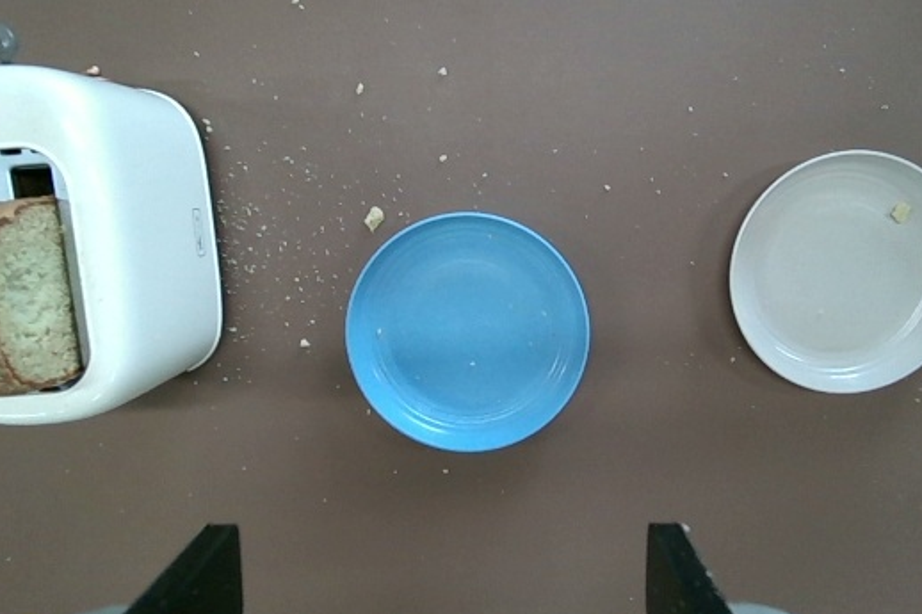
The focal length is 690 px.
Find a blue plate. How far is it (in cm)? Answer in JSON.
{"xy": [467, 323], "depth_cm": 57.8}
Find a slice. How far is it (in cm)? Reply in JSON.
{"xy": [8, 271], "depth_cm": 37.4}
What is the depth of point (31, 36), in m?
0.55
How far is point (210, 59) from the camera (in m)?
0.56
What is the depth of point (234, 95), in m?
0.56
